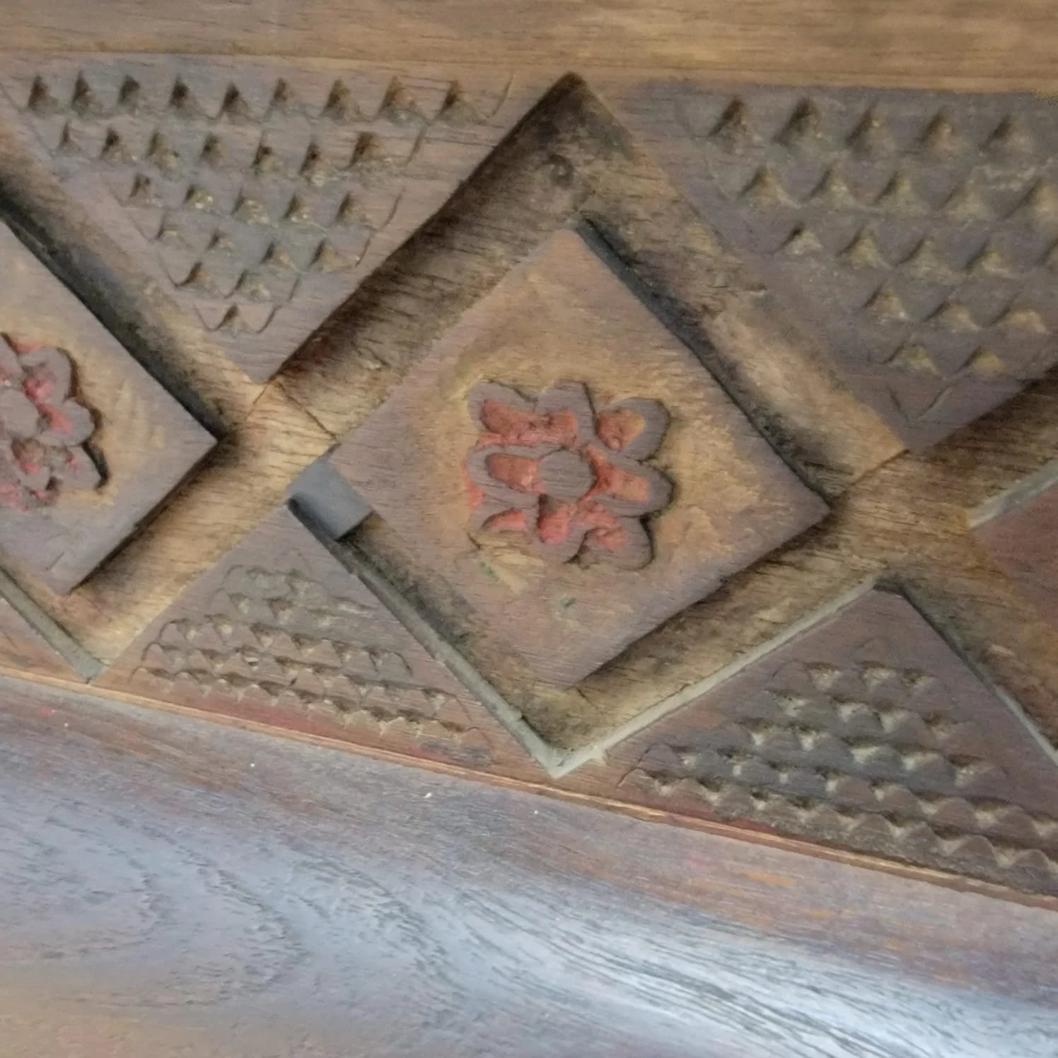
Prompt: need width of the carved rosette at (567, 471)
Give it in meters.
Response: Around 0.040 meters.

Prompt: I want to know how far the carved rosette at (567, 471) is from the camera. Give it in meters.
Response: Around 0.321 meters.

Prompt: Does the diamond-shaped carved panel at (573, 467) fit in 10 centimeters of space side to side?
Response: Yes.

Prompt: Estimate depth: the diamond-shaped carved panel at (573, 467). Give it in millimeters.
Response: Around 320 millimeters.

